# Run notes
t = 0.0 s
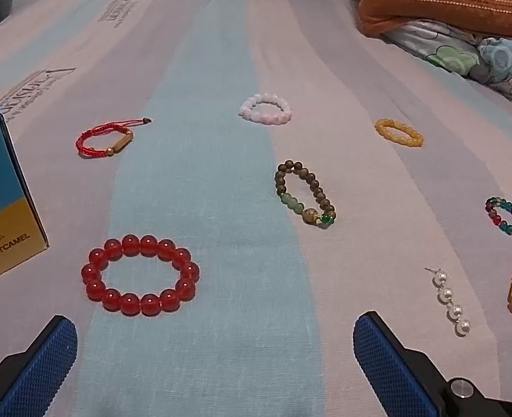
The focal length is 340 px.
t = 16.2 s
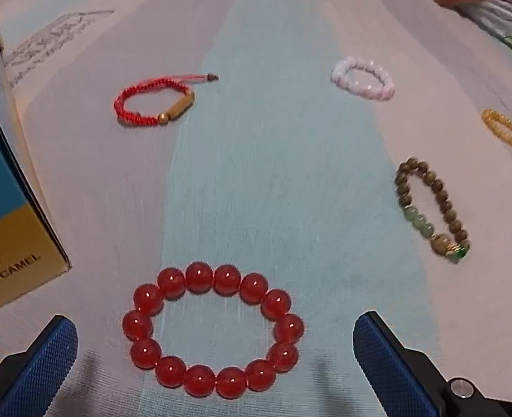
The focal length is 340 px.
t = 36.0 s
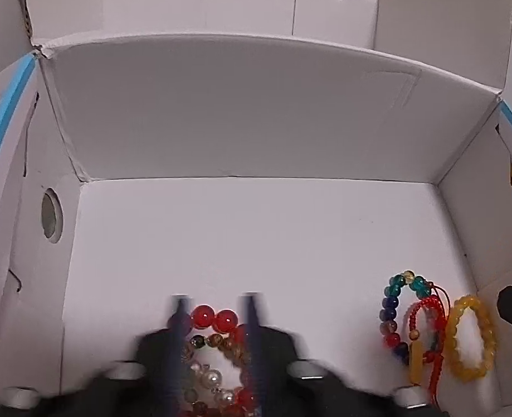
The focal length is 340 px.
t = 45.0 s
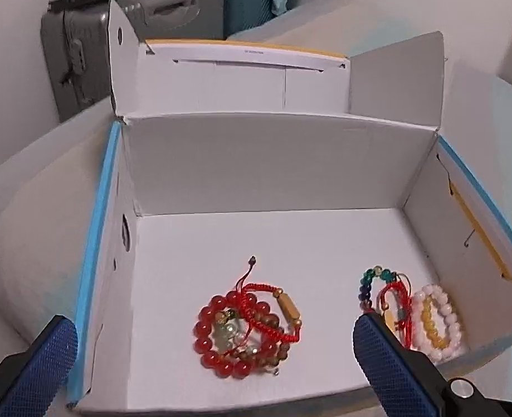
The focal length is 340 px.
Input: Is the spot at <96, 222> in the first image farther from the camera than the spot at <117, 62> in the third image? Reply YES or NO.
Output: YES
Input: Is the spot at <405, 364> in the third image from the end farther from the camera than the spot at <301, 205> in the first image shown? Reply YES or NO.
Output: NO
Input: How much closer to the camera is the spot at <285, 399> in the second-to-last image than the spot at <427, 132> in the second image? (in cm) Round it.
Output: 19 centimeters
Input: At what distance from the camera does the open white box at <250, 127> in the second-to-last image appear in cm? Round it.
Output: 23 centimeters
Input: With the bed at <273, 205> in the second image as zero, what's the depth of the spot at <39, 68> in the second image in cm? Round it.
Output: 10 centimeters
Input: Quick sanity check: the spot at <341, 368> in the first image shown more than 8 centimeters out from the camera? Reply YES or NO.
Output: YES
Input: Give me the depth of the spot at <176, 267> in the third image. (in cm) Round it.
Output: 22 centimeters
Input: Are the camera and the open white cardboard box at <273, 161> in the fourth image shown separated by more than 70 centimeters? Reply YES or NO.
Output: NO
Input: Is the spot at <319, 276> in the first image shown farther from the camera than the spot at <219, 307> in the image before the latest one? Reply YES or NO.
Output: YES
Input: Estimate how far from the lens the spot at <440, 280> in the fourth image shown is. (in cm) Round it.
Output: 34 centimeters
